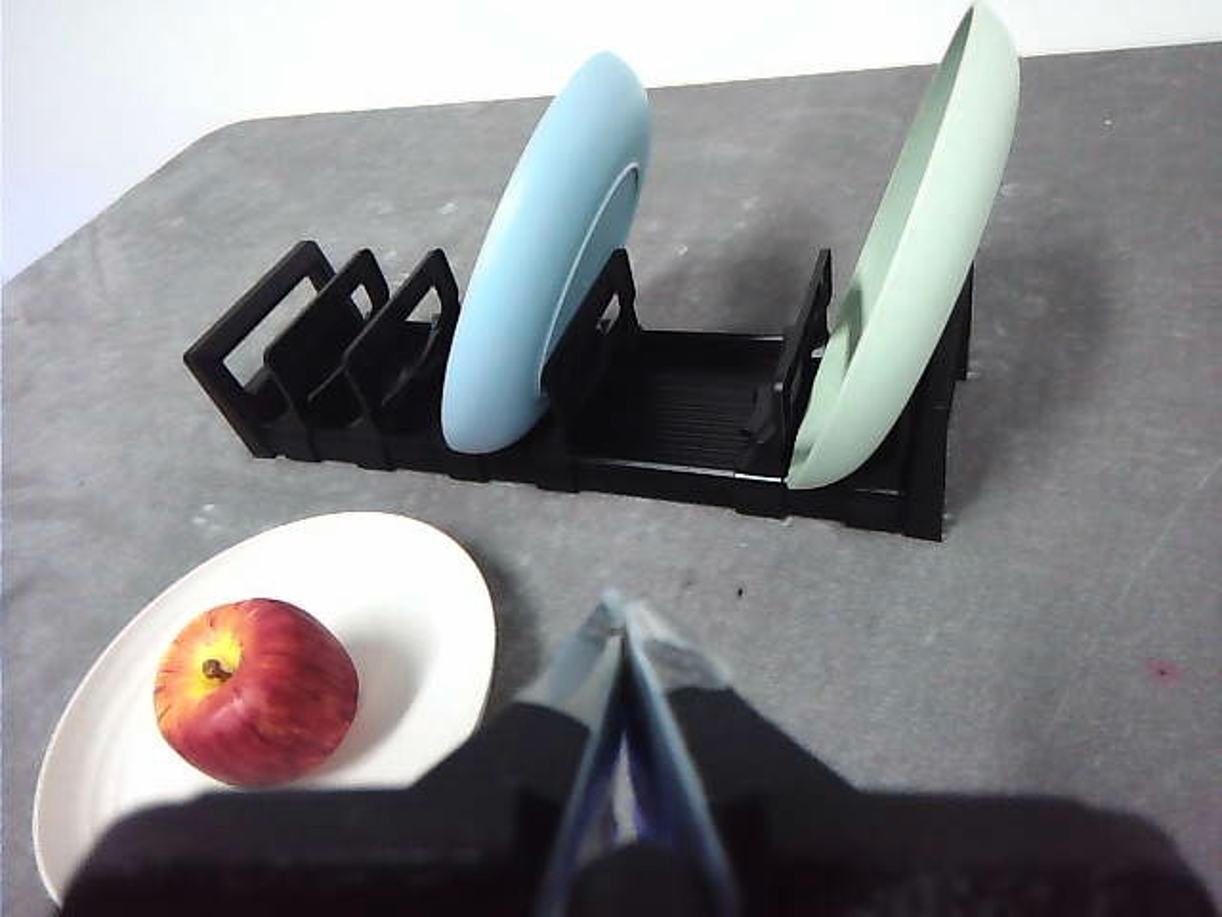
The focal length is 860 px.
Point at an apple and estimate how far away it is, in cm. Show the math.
Pixel: (256, 686)
Opposite edges: (187, 626), (322, 761)
Size in pixels = √((322 - 187)² + (761 - 626)²) = 191 px
Physical size ≈ 7.6 cm
Distance = focal length · physical size / size in pixels = 860 · 7.6 / 191 = 34.2 cm
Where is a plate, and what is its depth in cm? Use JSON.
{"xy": [566, 209], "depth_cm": 33.0}
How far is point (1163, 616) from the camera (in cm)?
32.6
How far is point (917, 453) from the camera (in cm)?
34.4
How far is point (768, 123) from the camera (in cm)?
68.8
